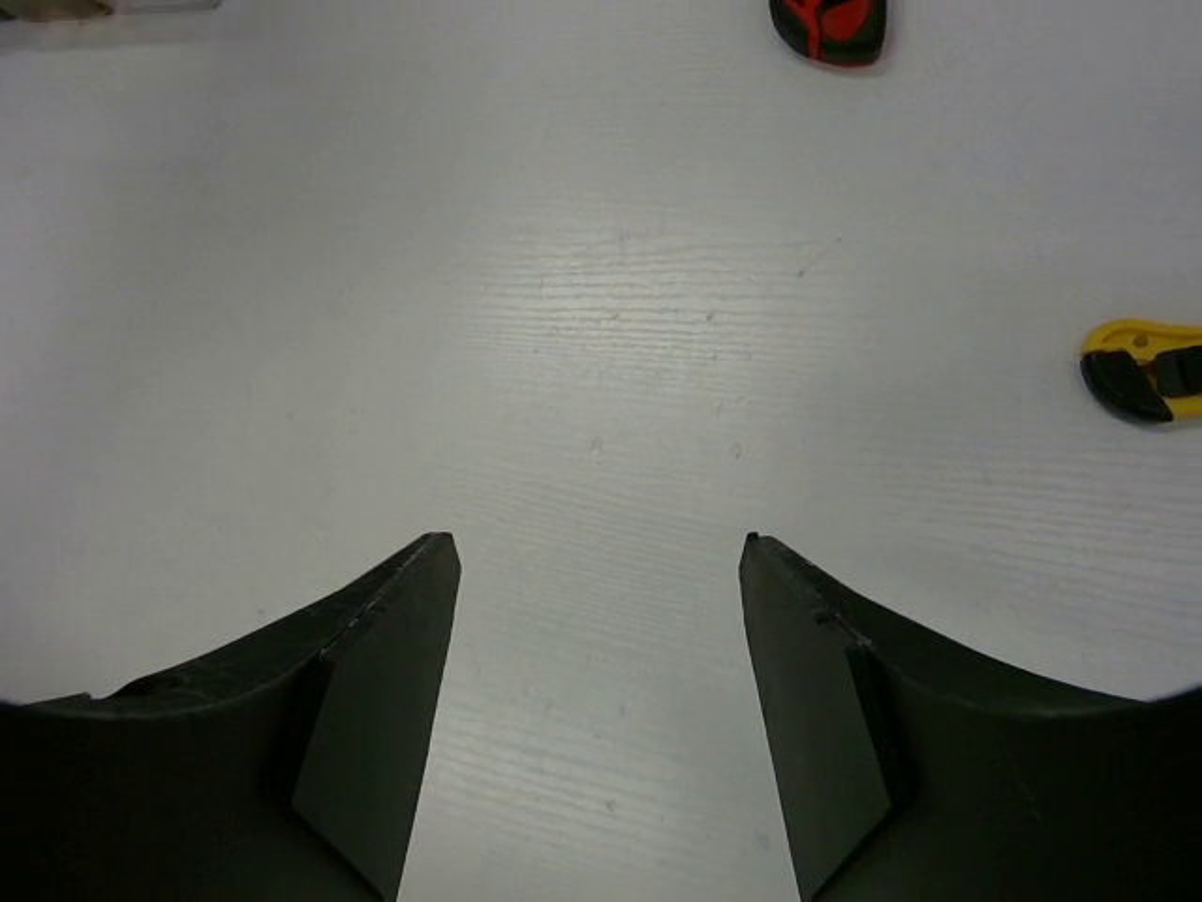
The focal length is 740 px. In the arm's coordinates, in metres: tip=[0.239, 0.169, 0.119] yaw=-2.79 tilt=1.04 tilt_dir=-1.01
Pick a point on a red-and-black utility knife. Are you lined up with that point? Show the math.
Red-and-black utility knife: at (840, 32)
Going straight down, the gripper lands at: (711, 554)
Error right in the image ≈ 0.054 m
Error up in the image ≈ 0.178 m
Image right, in the arm's axes = (cos(yaw), sin(yaw)) = (cos(-2.79), sin(-2.79)) = (-0.939, -0.344)
Image up, in the arm's axes = (-sin(yaw), cos(yaw)) = (0.344, -0.939)
Move = error right * image right + error up * image up = 0.054 * (-0.939, -0.344) + 0.178 * (0.344, -0.939) = (0.011, -0.186) m
Target = tip + move = (0.239, 0.169) + (0.011, -0.186) = (0.250, -0.017) m
Length of the move = sqrt(0.011^2 + (-0.186)^2) = 0.186 m
Lined up (within 0.02 m)? 0.186 >= 0.02, so no
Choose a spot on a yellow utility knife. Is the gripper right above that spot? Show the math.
Yellow utility knife: at (1140, 367)
Going straight down, the gripper lands at: (711, 554)
Error right in the image ≈ 0.133 m
Error up in the image ≈ 0.054 m
Image right, in the arm's axes = (cos(yaw), sin(yaw)) = (cos(-2.79), sin(-2.79)) = (-0.939, -0.344)
Image up, in the arm's axes = (-sin(yaw), cos(yaw)) = (0.344, -0.939)
Move = error right * image right + error up * image up = 0.133 * (-0.939, -0.344) + 0.054 * (0.344, -0.939) = (-0.106, -0.096) m
Target = tip + move = (0.239, 0.169) + (-0.106, -0.096) = (0.133, 0.073) m
Length of the move = sqrt((-0.106)^2 + (-0.096)^2) = 0.143 m
Lined up (within 0.02 m)? 0.143 >= 0.02, so no
